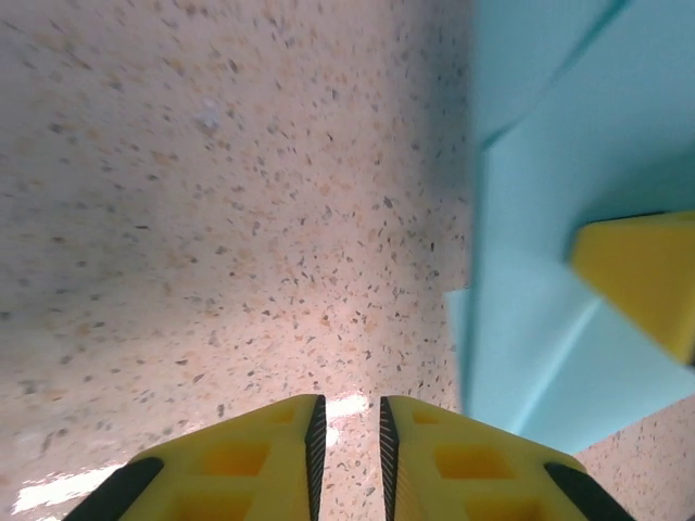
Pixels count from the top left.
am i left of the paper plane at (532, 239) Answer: Yes.
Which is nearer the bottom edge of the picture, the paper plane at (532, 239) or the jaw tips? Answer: The jaw tips.
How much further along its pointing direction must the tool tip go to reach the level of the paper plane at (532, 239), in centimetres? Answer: About 5.2 centimetres.
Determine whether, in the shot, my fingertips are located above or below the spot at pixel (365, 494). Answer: Above.
